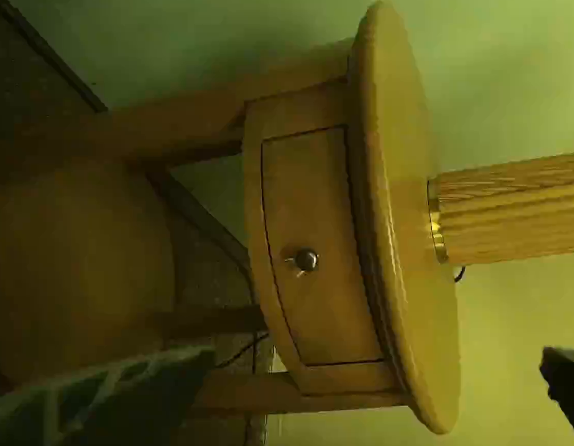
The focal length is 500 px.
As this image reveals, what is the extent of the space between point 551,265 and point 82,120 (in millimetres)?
1243

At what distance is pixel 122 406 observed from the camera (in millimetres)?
86

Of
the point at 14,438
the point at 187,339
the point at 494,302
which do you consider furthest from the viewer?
the point at 494,302

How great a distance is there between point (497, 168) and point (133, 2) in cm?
62.1

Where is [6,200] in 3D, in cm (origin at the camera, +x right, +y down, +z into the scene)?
(-36.2, -2.8, 66.0)

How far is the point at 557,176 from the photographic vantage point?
1.686 ft

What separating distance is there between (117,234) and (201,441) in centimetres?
58.9

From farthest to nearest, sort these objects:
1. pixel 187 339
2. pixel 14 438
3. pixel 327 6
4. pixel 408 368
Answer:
pixel 187 339 → pixel 327 6 → pixel 408 368 → pixel 14 438

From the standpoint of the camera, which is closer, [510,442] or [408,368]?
[408,368]

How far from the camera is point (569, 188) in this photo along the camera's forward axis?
0.50 meters

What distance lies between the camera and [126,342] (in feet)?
2.71

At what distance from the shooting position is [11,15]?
82.7 centimetres

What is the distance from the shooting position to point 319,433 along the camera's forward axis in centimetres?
135.0

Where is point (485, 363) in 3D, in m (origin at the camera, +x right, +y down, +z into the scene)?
(0.516, 0.377, 1.248)

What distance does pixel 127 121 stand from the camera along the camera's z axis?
53.3cm

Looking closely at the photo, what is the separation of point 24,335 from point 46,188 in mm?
202

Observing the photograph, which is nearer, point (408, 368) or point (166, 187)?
point (408, 368)

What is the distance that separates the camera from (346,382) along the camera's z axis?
1.494 feet

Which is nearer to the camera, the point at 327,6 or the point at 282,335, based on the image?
the point at 282,335

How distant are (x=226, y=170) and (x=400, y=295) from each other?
34.62 inches

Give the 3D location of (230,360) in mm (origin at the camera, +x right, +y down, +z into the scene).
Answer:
(-154, 361, 1335)

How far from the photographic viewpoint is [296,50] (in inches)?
33.29

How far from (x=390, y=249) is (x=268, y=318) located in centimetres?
13.8
